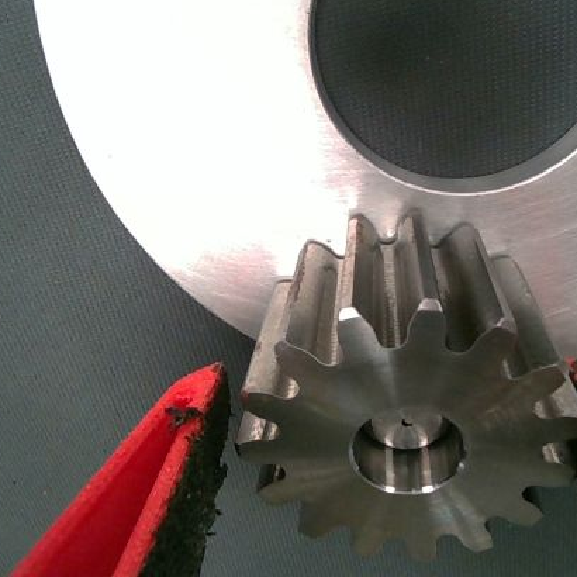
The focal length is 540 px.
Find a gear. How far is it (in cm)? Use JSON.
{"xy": [406, 411], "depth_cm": 7.7}
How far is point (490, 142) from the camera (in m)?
0.098
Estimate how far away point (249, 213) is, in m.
0.099
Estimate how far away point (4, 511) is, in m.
0.141
